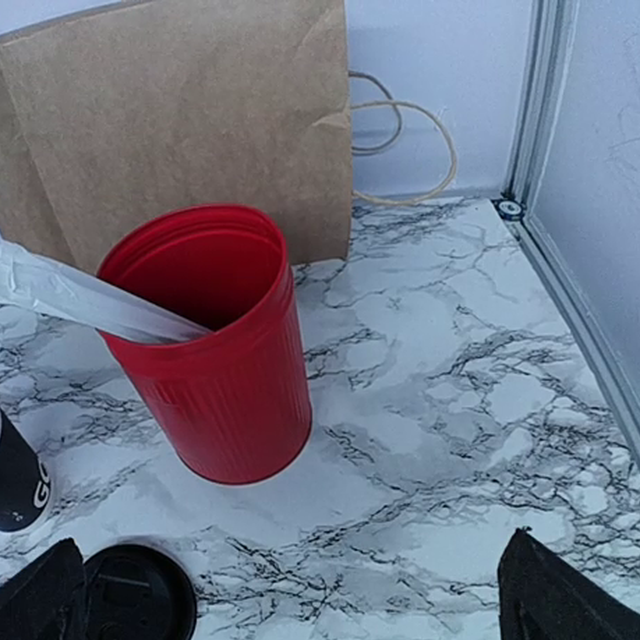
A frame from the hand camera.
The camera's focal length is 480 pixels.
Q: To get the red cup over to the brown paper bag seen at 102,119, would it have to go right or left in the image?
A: Left
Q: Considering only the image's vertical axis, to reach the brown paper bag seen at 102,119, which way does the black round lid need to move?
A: Up
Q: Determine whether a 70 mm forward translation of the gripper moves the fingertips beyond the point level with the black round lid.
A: No
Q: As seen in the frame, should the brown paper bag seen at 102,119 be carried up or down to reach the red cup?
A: Down
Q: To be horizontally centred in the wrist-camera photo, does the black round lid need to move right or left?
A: Right
